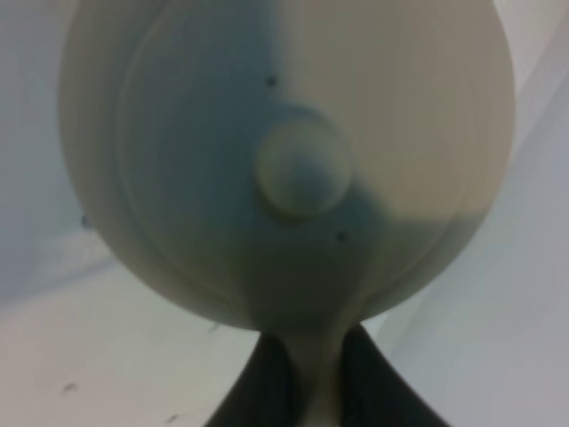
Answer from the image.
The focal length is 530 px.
Let me check the distance from pixel (566, 285) to pixel (25, 124). Give it in centimeters.
=> The straight-line distance between pixel (566, 285) and pixel (25, 124) is 34.2 cm.
Tell me the distance between the camera and pixel (33, 157). Give it in centimeters.
=> Looking through the camera, pixel (33, 157) is about 14.5 cm away.
If I'm looking through this camera, how far away is pixel (350, 353) (centimeters)?
=> Seen from the camera, pixel (350, 353) lies at a depth of 10.1 cm.
Distance from camera: which is greater, pixel (509, 324) or pixel (139, 363)?
=> Looking at pixel (509, 324) and pixel (139, 363), the one further back is pixel (509, 324).
Now find how far pixel (509, 324) is from pixel (350, 353). Give it in centimeters.
=> Pixel (509, 324) lies at a distance from pixel (350, 353) of about 31.2 cm.
